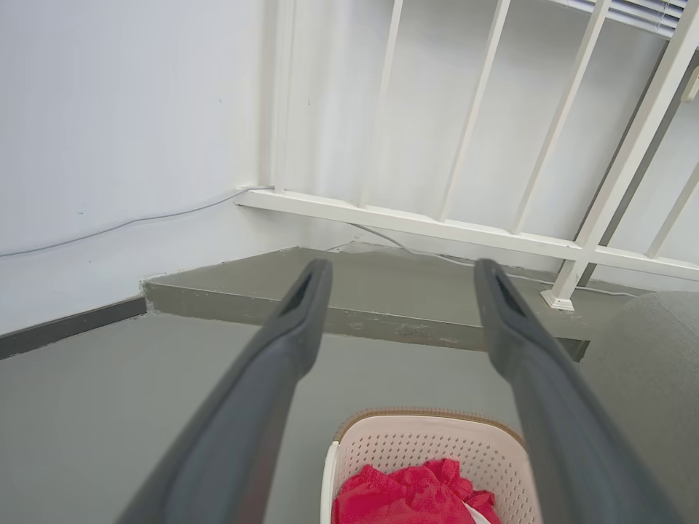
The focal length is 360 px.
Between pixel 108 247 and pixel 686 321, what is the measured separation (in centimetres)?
97.3

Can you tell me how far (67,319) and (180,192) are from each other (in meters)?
0.309

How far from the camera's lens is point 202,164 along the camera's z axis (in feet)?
2.330

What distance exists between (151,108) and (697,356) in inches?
36.07

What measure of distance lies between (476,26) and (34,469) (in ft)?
3.829

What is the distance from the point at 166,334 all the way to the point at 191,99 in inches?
17.80

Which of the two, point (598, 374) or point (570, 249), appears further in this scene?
point (570, 249)

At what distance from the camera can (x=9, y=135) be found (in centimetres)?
51.3

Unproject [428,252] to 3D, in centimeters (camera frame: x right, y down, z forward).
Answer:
(24.1, -2.8, 107.4)

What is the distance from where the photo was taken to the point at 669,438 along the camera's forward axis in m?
0.445

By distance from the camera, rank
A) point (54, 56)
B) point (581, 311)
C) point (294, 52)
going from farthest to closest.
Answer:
point (581, 311) > point (294, 52) > point (54, 56)

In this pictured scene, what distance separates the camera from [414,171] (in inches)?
39.49

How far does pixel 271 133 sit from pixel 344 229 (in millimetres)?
374

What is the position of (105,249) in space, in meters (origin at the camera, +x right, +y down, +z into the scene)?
(-0.436, -0.024, 0.679)

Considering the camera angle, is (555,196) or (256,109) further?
(555,196)

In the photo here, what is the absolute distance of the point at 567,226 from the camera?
1023 mm

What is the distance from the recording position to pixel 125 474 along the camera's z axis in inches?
20.51

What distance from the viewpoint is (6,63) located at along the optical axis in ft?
1.544

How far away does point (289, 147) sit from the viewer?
81.4 cm

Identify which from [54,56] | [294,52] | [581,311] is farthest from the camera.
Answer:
[581,311]

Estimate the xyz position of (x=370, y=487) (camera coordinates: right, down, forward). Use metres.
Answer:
(0.029, 0.303, 0.480)

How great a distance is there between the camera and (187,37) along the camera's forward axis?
0.585 meters

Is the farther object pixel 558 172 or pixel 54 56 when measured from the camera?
pixel 558 172
